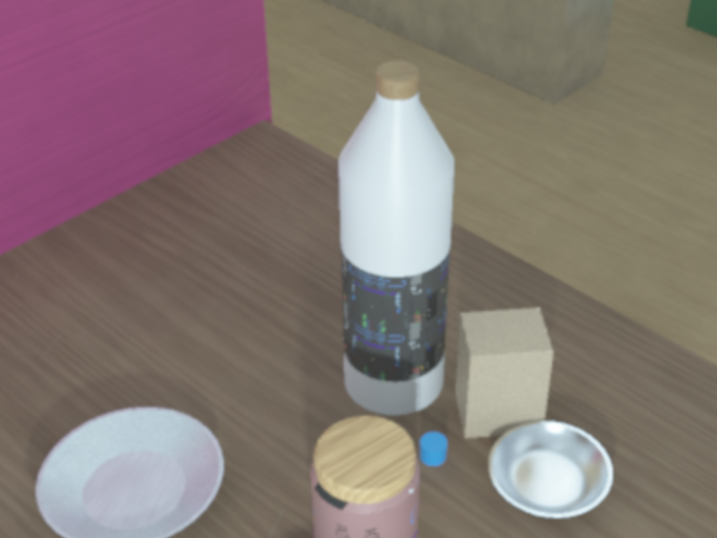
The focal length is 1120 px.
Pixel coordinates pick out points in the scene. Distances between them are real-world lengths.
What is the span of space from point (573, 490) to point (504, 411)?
8.5 cm

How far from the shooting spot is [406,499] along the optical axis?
2.632 ft

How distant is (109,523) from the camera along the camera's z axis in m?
0.88

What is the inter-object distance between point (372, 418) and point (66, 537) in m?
0.24

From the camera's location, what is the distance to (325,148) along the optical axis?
2459 millimetres

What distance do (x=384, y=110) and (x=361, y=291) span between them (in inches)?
6.13

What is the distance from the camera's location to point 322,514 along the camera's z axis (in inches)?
32.11

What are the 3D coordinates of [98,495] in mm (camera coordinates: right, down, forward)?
(-204, 178, 901)

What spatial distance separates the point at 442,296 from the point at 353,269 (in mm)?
80

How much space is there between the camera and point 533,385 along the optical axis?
35.89 inches

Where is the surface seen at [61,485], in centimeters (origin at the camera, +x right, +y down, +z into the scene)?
(-23.2, 16.9, 89.9)

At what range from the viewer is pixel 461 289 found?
1095mm

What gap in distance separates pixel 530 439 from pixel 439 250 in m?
0.18

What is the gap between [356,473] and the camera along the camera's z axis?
0.79m

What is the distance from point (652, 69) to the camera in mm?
2723

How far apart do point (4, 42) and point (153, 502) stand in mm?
445

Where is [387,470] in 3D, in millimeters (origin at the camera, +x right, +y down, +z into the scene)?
(21, 142, 796)

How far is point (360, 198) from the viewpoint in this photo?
0.83 meters
